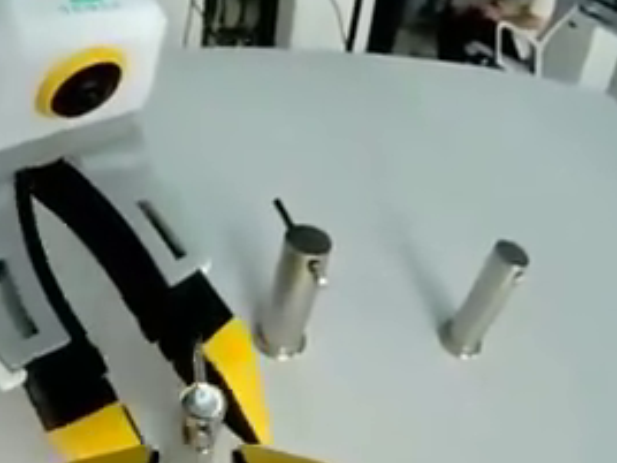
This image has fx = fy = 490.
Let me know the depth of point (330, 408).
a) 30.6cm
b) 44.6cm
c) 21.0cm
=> c)
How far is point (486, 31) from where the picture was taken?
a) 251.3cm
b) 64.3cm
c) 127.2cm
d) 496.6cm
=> a)
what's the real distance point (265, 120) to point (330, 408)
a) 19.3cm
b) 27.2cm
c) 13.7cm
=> b)
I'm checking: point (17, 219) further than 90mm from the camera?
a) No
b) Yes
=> b)
